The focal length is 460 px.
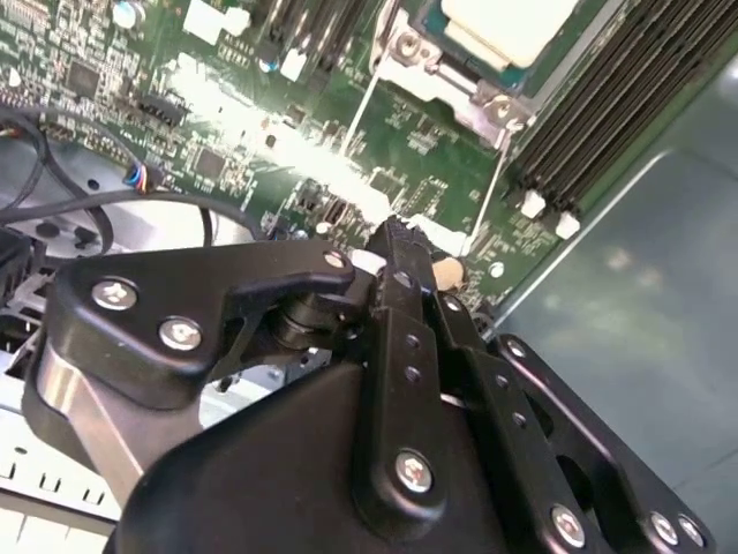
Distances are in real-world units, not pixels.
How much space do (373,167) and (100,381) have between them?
0.523 feet

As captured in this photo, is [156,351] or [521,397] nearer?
[156,351]

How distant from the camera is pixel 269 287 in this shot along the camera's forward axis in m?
0.094

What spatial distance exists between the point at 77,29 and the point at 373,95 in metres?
0.117

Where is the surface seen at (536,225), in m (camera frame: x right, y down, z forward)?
(0.083, -0.024, 0.222)

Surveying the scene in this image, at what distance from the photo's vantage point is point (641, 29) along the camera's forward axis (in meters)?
0.174

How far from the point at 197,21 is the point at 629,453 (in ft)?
0.647

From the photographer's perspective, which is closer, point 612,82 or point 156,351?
point 156,351

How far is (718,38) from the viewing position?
0.175m

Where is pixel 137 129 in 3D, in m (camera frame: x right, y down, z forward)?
(-0.099, -0.063, 0.197)

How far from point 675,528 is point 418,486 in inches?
2.19

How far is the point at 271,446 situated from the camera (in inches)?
2.44

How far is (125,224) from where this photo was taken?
0.238m

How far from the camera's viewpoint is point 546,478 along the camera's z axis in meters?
0.073

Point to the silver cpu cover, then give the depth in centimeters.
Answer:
[479, 103], 18.4 centimeters

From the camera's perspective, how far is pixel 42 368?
0.070 m

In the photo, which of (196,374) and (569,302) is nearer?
(196,374)

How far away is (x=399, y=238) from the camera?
15.2 cm
